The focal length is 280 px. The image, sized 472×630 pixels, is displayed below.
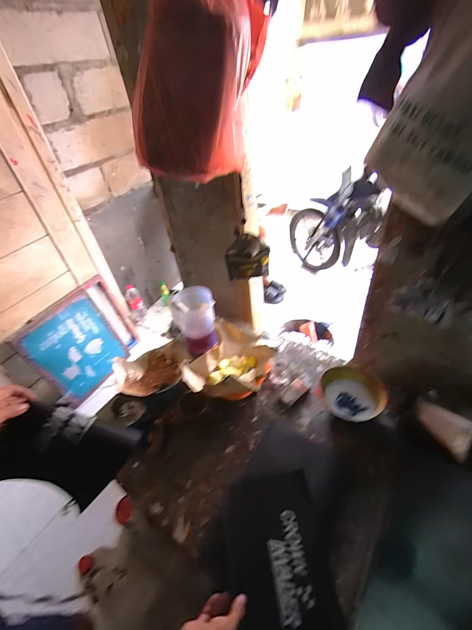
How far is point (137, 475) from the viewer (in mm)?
758

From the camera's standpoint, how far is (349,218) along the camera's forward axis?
207.2 centimetres

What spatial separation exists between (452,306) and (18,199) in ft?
6.135

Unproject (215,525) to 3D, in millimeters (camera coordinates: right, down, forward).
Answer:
(-49, 492, 656)

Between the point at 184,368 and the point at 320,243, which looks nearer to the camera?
the point at 184,368

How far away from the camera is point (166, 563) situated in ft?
3.465

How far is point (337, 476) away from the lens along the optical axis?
0.672 meters

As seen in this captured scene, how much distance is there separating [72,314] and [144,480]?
1305 mm

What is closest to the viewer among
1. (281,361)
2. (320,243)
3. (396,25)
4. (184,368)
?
(396,25)

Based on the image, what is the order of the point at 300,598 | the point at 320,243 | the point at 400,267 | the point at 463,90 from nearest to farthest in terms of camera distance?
the point at 463,90 < the point at 300,598 < the point at 400,267 < the point at 320,243

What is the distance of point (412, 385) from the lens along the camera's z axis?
2.913 ft

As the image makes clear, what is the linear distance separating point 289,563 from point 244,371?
485 millimetres

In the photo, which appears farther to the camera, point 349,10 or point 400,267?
point 349,10

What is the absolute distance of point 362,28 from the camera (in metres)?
1.811

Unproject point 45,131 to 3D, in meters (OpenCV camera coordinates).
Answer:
(-1.073, -1.032, 1.581)

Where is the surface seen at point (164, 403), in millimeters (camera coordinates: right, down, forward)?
(-239, 295, 934)

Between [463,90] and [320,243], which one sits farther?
[320,243]

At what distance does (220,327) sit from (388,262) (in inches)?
22.16

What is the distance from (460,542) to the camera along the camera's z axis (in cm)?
109.1

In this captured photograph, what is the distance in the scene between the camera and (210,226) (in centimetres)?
101.0

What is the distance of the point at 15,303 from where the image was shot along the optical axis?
58.80 inches

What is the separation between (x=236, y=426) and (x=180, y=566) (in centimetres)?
68.5

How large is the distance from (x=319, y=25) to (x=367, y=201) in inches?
47.16
